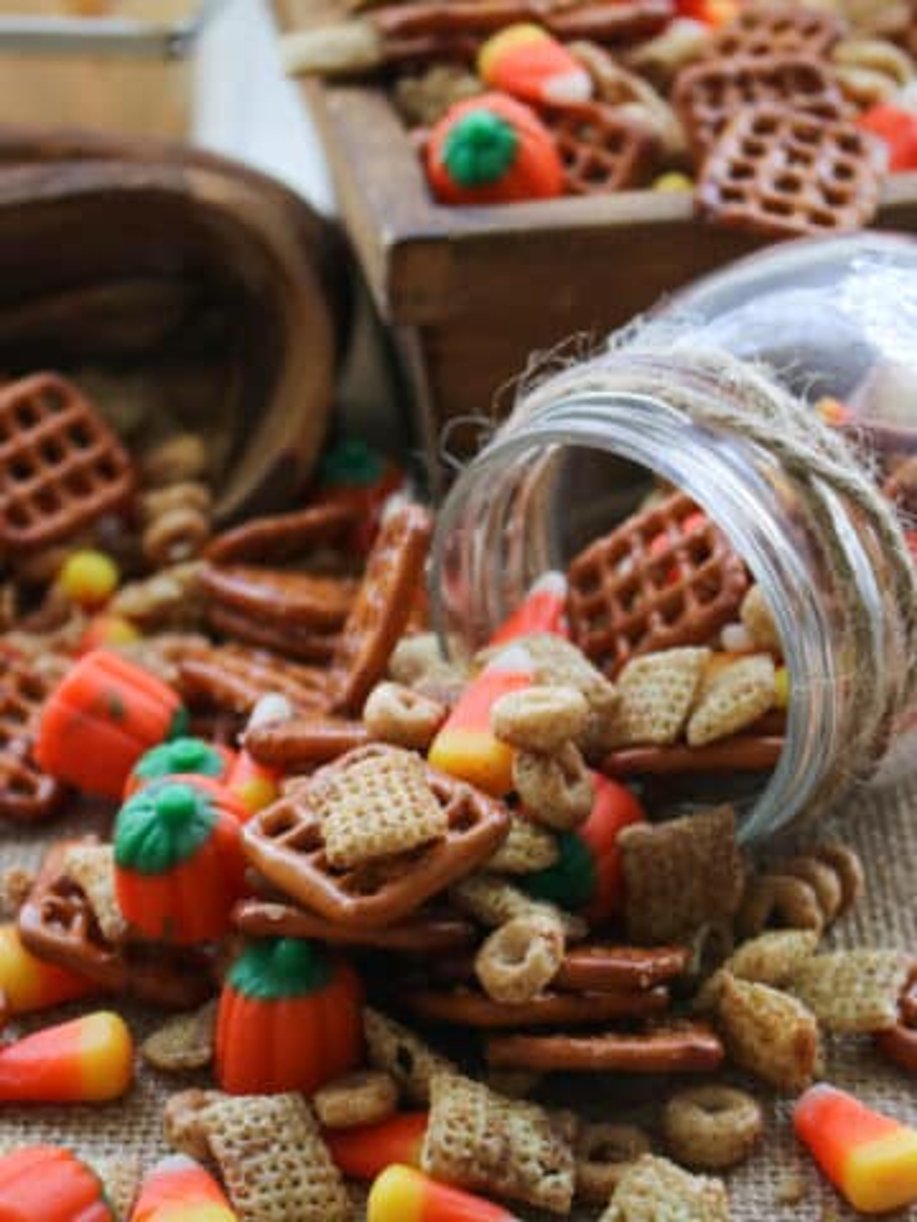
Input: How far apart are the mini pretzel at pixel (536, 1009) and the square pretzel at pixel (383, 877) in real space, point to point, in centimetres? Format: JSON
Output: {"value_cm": 2.4}
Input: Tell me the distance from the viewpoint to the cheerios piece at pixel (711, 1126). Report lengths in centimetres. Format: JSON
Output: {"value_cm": 34.9}
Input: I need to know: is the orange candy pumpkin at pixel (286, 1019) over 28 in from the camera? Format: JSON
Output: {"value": false}
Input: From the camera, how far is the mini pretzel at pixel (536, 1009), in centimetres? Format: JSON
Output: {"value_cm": 35.0}
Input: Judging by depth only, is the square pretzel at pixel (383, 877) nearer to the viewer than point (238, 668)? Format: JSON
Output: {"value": true}
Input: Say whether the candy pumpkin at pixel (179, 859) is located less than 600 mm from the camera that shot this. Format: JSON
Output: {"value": true}
